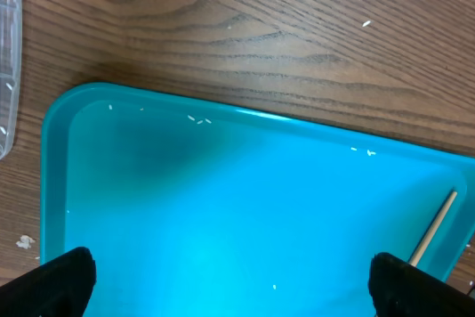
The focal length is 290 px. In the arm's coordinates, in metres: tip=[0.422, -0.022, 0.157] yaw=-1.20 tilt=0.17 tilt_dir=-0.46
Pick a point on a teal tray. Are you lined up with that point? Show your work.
Teal tray: at (235, 212)
Where the gripper would land: (208, 137)
Offset right in the picture ~ 0.023 m
Offset up in the picture ~ -0.074 m
Picture right, in the arm's axes = (cos(yaw), sin(yaw)) = (cos(-1.20), sin(-1.20)) = (0.362, -0.932)
Picture up, in the arm's axes = (-sin(yaw), cos(yaw)) = (0.932, 0.362)
Move = offset right * picture right + offset up * picture up = 0.023 * (0.362, -0.932) + (-0.074) * (0.932, 0.362) = (-0.061, -0.048) m
New position = tip + move = (0.422, -0.022) + (-0.061, -0.048) = (0.361, -0.070) m
Distance to move = sqrt((-0.061)**2 + (-0.048)**2) = 0.078 m
Lined up (within 0.02 m)? 0.078 >= 0.02, so no
